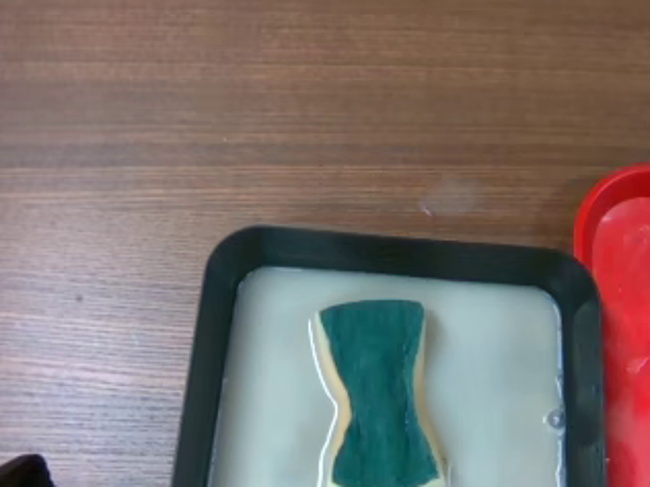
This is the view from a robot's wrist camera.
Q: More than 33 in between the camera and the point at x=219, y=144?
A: No.
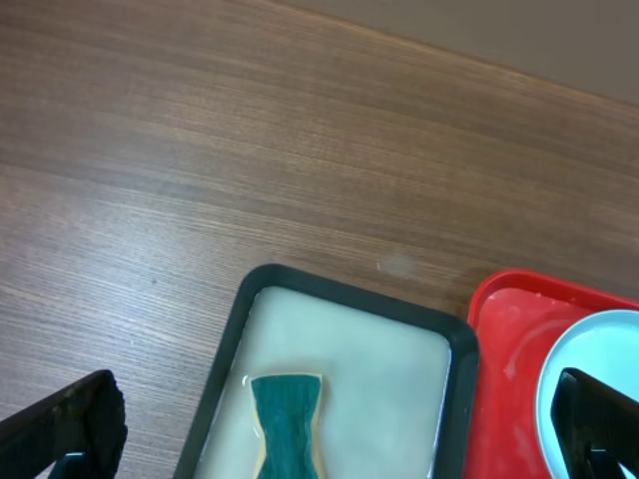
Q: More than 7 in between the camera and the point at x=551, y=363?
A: Yes.
